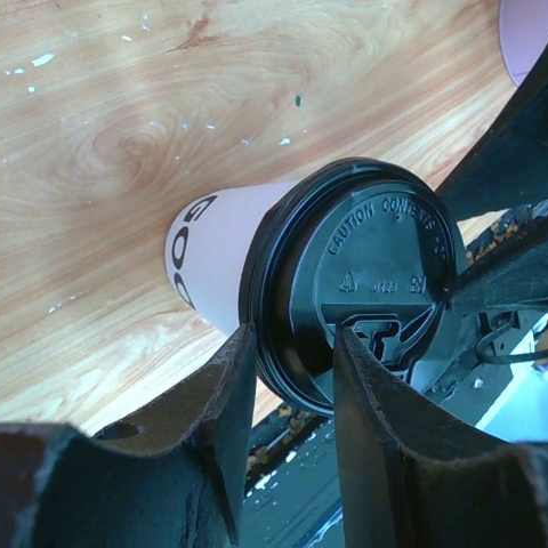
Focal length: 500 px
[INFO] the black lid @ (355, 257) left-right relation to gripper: right
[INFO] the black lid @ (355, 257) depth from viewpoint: 6 inches
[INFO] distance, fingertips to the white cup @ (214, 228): 3 inches
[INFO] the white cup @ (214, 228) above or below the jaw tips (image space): above
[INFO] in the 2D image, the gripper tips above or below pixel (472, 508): above
